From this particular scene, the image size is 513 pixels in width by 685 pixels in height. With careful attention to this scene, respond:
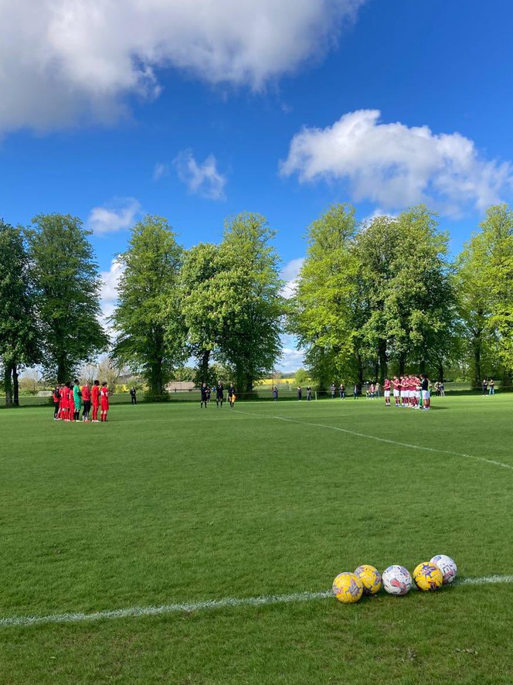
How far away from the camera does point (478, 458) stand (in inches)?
488

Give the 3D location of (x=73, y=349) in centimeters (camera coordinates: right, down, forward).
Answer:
(-1599, 67, 5075)

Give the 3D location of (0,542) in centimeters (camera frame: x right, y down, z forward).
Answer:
(-294, 229, 659)

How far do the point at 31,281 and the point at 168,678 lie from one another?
53021mm

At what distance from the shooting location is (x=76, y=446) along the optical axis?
16.7 metres

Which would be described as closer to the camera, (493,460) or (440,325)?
(493,460)

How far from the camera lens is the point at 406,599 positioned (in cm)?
472

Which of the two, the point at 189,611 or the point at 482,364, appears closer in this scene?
the point at 189,611

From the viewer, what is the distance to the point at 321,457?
13080 mm

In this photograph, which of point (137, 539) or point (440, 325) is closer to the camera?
point (137, 539)

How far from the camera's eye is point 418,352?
53065mm

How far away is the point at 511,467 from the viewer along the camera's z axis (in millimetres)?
11040

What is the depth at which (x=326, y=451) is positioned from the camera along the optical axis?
14.2 meters

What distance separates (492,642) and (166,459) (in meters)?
10.2

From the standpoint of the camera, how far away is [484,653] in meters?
3.67

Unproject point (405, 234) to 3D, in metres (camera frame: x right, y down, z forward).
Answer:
(14.45, -10.37, 56.48)

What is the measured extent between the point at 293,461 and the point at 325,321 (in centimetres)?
4294

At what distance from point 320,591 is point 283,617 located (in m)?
0.63

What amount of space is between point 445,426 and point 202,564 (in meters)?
16.5

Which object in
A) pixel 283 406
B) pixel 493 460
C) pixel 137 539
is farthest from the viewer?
pixel 283 406

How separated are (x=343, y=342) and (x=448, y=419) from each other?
101 feet

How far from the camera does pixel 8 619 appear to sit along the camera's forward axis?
4.42m

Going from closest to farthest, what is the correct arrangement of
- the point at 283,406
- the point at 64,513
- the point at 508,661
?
the point at 508,661 < the point at 64,513 < the point at 283,406
